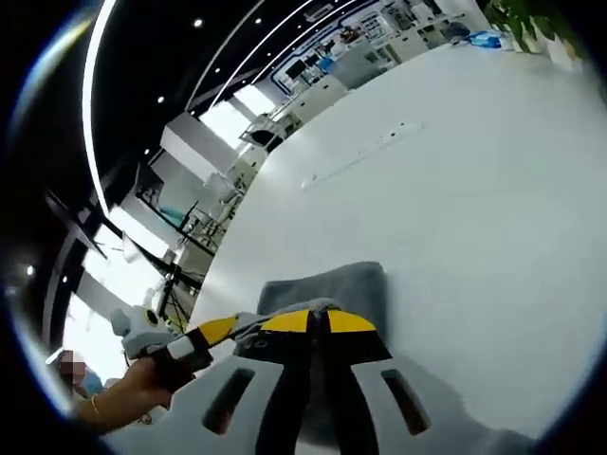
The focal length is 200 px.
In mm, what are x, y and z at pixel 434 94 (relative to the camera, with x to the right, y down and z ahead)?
(264, -278, 311)

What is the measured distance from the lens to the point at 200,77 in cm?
323.9

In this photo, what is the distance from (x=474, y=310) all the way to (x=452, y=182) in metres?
0.147

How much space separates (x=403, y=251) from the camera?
0.195 metres

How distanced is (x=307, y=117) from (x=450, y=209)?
2.819m

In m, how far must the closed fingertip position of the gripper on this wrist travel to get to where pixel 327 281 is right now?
0.085

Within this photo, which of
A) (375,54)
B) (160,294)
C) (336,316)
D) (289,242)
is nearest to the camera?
(336,316)

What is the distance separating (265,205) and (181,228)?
61.37 inches

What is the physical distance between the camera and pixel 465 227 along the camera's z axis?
0.155 metres

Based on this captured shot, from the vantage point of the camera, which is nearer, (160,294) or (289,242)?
(289,242)

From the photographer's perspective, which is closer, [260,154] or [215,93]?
[260,154]

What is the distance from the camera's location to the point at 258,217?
0.576m

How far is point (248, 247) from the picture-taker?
48.8cm

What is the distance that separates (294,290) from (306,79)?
6379mm

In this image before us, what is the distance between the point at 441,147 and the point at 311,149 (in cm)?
43.8

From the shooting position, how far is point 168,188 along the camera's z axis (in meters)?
3.826

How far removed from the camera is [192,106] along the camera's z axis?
13.809ft

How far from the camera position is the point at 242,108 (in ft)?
17.740

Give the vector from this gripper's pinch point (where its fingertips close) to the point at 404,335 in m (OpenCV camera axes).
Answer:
(0.068, 0.043, 0.013)

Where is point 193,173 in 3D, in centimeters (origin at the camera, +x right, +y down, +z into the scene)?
(-306.4, -122.5, 437.7)

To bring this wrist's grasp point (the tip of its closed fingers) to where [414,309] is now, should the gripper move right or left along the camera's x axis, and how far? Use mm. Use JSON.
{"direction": "right", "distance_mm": 79}

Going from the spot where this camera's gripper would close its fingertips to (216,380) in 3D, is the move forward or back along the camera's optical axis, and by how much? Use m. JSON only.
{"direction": "back", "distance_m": 0.083}

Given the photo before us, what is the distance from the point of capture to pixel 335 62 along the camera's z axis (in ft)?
5.645

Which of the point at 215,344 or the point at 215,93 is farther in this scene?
the point at 215,93

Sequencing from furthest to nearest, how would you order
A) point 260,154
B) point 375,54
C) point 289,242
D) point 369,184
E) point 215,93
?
point 215,93
point 260,154
point 375,54
point 289,242
point 369,184

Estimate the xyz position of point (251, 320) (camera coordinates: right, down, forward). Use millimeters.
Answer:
(-64, 103, 183)

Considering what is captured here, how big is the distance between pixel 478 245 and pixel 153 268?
0.855 meters
